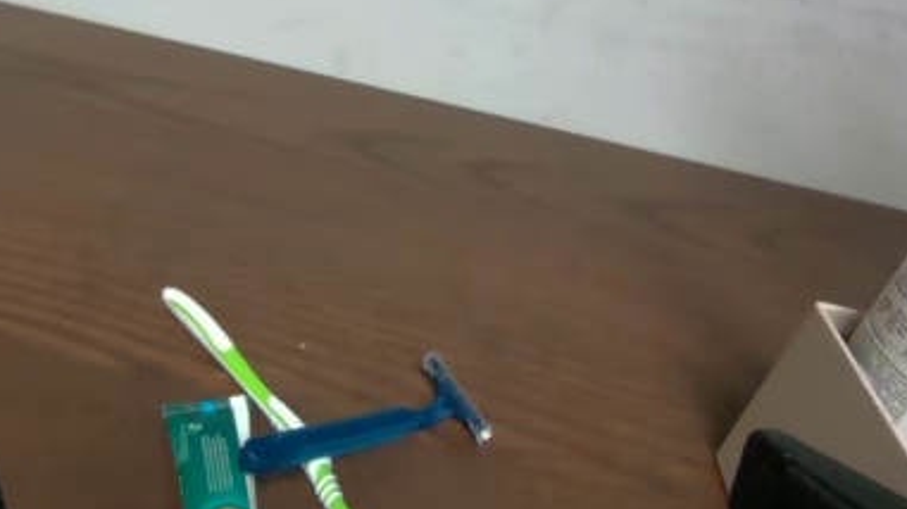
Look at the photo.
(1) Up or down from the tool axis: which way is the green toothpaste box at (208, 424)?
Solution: Down
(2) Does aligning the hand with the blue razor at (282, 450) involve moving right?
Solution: Nope
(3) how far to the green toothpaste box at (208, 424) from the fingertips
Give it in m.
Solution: 0.211 m
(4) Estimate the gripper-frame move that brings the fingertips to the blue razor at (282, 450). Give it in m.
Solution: Left by 0.024 m, down by 0.136 m, forward by 0.145 m
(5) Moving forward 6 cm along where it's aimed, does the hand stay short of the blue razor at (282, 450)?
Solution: Yep
